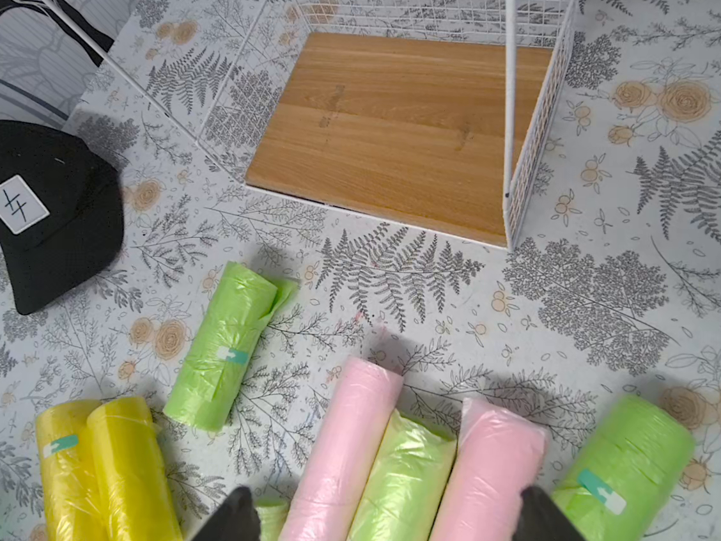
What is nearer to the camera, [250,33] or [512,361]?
[512,361]

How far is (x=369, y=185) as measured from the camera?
41.8 cm

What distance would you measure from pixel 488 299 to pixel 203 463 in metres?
0.29

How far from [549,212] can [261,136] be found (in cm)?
32.7

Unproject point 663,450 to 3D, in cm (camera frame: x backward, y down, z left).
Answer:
(-25.3, 10.2, -18.6)

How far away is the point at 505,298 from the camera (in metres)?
0.35

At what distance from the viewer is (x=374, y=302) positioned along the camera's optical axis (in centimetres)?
39.4

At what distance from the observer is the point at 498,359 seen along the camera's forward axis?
342 mm

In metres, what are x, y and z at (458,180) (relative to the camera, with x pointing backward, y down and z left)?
(-0.386, -0.077, -0.090)

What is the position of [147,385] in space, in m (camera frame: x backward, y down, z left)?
(-0.452, 0.108, 0.214)

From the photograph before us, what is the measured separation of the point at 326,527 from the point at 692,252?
33.3 centimetres

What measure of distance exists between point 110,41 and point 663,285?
82.3cm

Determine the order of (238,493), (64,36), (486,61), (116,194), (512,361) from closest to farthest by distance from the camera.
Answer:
(238,493) → (512,361) → (486,61) → (116,194) → (64,36)

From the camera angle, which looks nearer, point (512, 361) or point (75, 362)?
point (512, 361)

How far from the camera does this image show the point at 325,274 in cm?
42.0

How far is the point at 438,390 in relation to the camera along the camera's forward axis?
352 millimetres

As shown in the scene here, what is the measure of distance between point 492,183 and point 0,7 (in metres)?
0.68

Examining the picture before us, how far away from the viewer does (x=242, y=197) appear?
1.591ft

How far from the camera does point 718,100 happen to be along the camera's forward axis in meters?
0.34

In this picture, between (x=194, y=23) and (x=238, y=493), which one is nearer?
(x=238, y=493)

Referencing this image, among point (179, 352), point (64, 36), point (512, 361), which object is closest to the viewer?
point (512, 361)

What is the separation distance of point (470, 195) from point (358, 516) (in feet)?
0.84

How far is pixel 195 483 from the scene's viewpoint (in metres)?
0.40
